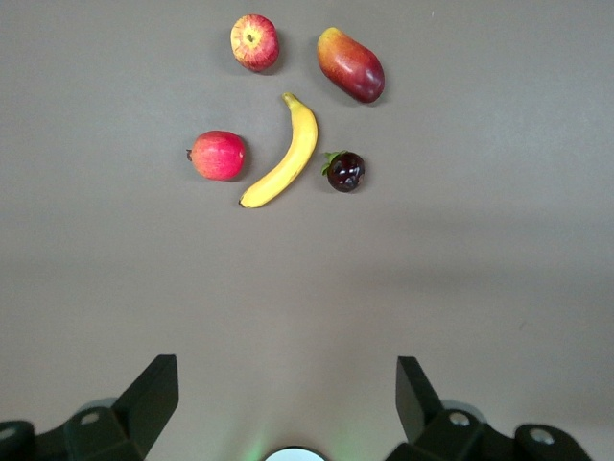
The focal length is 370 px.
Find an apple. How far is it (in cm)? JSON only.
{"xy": [254, 43], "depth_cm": 51.7}
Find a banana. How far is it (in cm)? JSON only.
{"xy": [288, 157], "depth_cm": 57.0}
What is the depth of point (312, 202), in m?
0.616
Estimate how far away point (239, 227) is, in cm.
63.0
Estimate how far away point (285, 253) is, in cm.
63.4
